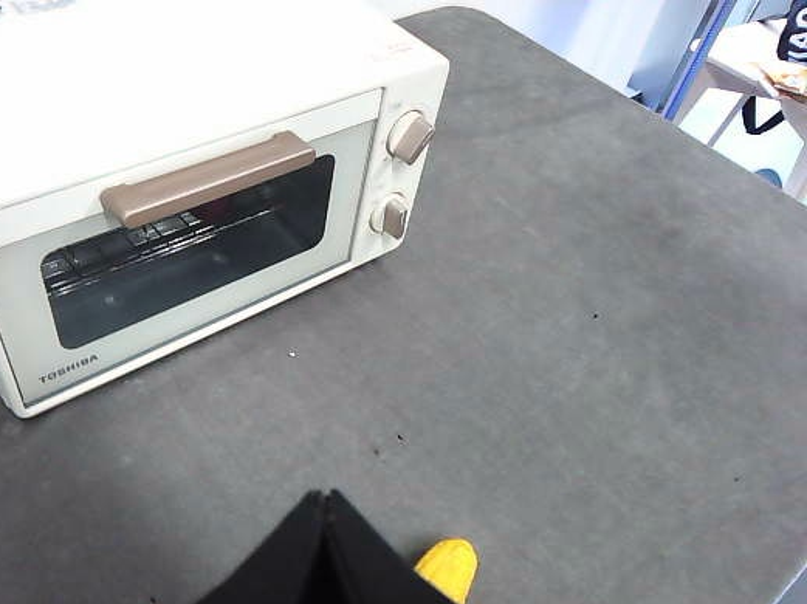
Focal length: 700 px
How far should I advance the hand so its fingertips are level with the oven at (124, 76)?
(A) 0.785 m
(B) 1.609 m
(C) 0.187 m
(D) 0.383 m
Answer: (D)
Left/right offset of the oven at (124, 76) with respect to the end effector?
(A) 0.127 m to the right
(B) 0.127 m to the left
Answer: (B)
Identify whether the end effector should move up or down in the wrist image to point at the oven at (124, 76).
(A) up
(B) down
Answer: (A)
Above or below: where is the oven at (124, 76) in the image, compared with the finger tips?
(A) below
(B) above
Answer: (B)
